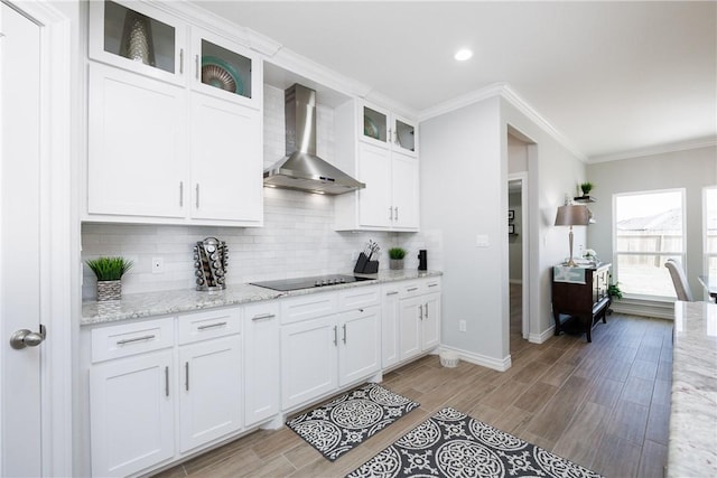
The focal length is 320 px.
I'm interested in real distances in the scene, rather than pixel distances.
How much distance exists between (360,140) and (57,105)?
2.18m

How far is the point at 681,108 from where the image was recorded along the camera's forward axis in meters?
3.61

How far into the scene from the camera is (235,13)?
81.4 inches

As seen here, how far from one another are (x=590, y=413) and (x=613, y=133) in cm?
393

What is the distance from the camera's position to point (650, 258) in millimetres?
5242

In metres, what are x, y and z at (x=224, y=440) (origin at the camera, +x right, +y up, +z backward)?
(-0.79, -1.19, -1.89)

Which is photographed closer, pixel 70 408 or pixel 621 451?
pixel 70 408

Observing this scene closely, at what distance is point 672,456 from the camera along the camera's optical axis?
494mm

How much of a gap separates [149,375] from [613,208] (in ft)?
22.3

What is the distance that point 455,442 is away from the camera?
1.98 m

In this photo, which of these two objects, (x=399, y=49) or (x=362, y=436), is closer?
(x=362, y=436)

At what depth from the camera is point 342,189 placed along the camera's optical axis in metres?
3.03

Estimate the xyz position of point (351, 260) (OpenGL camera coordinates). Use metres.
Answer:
(-0.08, -0.23, -3.39)

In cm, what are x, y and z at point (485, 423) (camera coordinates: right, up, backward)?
(87, -127, -219)

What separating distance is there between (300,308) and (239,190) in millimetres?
920

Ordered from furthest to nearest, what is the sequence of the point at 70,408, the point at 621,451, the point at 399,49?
1. the point at 399,49
2. the point at 621,451
3. the point at 70,408

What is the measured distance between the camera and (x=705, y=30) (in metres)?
2.25

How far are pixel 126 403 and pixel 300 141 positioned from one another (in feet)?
7.05

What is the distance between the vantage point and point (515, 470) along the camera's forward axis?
5.73ft

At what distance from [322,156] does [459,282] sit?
1.92 meters

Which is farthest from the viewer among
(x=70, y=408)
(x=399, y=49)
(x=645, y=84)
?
(x=645, y=84)

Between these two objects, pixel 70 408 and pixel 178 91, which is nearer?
pixel 70 408

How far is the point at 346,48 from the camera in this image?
2453mm
